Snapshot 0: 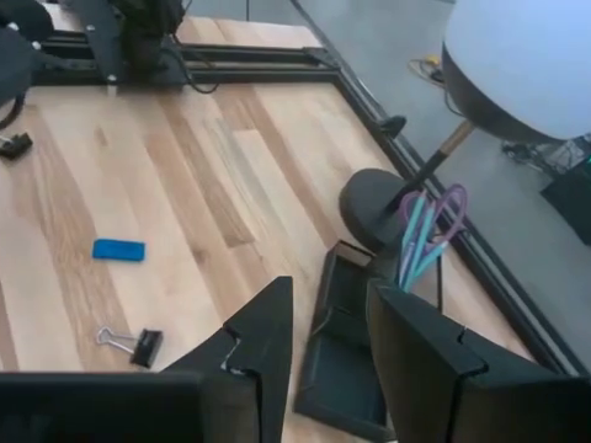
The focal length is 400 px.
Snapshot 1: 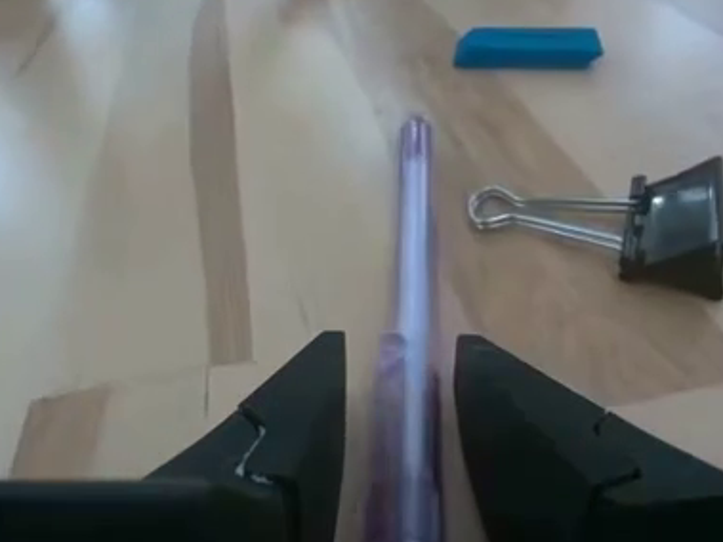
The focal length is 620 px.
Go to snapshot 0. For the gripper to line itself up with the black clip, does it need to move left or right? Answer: left
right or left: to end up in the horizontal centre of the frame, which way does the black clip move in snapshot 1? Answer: left
